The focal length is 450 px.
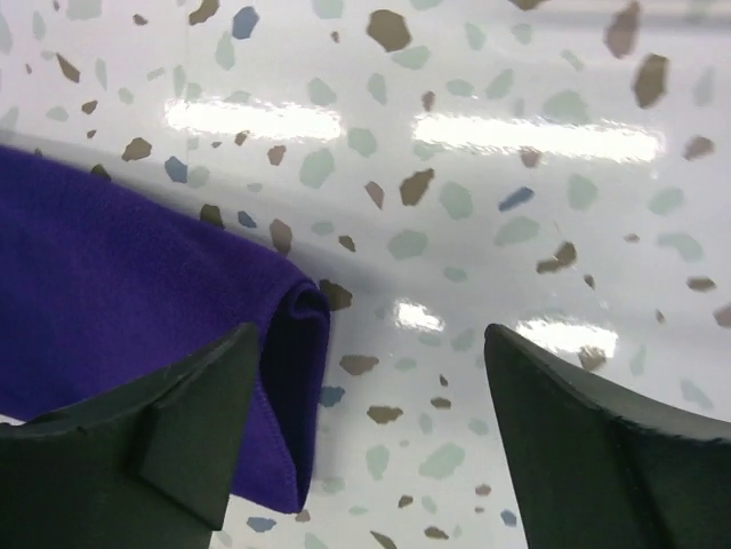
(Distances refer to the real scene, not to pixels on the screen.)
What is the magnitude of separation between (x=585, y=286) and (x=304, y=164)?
0.477 feet

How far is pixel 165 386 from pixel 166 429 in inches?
0.44

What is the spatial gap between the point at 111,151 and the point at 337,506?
0.778 feet

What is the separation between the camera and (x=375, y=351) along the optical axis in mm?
235

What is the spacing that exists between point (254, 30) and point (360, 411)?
0.199m

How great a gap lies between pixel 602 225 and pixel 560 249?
2.0 centimetres

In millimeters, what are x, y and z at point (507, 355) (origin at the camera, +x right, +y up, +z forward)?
(37, -20, 123)

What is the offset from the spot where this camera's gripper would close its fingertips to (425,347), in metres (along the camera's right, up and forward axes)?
(0.027, -0.015, 0.079)

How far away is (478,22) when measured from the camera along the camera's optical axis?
0.192 m

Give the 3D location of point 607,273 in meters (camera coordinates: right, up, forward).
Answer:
(0.105, 0.003, 0.202)

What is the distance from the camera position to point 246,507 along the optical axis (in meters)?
0.275

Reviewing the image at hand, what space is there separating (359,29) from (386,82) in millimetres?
27

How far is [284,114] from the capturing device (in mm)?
219

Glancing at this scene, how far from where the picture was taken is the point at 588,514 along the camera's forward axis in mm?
77

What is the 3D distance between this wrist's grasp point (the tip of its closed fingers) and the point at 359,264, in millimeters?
82

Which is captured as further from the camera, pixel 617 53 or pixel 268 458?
pixel 268 458

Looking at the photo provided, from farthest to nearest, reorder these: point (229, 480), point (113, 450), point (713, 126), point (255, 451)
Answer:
point (255, 451) > point (713, 126) > point (229, 480) > point (113, 450)

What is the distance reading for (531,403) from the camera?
0.104 metres

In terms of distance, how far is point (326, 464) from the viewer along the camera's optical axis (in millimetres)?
256

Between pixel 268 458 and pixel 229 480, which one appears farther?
pixel 268 458

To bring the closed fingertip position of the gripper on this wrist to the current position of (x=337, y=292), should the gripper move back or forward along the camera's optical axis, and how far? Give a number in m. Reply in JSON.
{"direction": "forward", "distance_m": 0.083}

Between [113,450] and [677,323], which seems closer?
[113,450]

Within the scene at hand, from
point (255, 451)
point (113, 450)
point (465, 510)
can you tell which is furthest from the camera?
point (465, 510)

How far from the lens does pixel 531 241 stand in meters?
0.206

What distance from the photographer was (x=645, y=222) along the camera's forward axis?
0.636 ft

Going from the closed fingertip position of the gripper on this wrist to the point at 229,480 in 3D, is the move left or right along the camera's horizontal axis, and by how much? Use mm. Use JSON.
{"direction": "left", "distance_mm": 37}

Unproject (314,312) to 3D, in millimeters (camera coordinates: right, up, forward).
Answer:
(-28, -14, 208)
